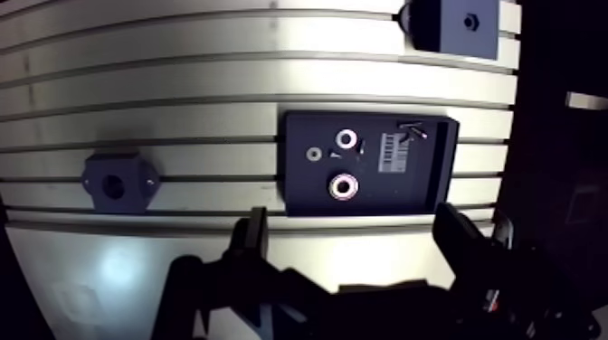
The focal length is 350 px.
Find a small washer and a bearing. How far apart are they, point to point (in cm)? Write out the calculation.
Small washer: pixel (313, 155), depth ≈ 41.5 cm
Bearing: pixel (344, 187), depth ≈ 43.1 cm
Offset across the image ≈ 5.5 cm
Depth offset = 43.1 - 41.5 = 1.6 cm
Distance = √(offset across the image² + depth offset²) = √(5.5² + 1.6²) = 5.7 cm
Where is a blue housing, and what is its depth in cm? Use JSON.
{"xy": [114, 184], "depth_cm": 41.7}
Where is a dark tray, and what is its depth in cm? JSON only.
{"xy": [426, 176], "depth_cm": 43.1}
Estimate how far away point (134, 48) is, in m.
0.366
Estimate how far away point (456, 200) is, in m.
0.453
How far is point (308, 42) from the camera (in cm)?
37.3
